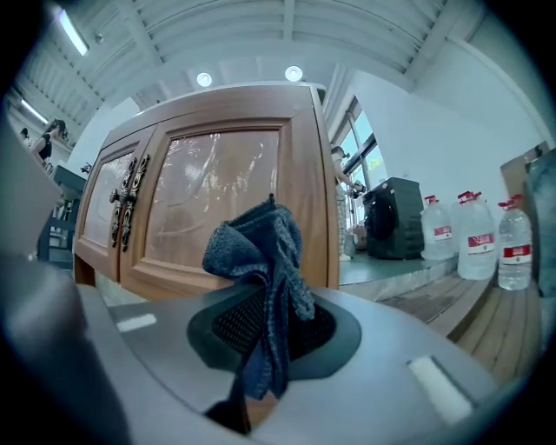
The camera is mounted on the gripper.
**Question:** The point at (306,136) — depth? Round it. Answer in a sentence.
**Answer:** It's roughly 15 cm from the lens.

**Question:** The point at (265,228) — depth? Round it. Answer in a sentence.
**Answer:** It's roughly 10 cm from the lens.

**Question:** The point at (217,117) — depth? Round it. Answer in a sentence.
**Answer:** It's roughly 16 cm from the lens.

**Question:** The point at (270,187) — depth? Round it. Answer in a sentence.
**Answer:** It's roughly 16 cm from the lens.

**Question:** The point at (370,167) — depth? Round it. Answer in a sentence.
**Answer:** It's roughly 287 cm from the lens.

**Question:** The point at (261,162) — depth? Round it. Answer in a sentence.
**Answer:** It's roughly 16 cm from the lens.

**Question:** Depth of the point at (277,227) from the viewer? Round it. Tell me briefly.
**Answer:** Depth: 10 cm.

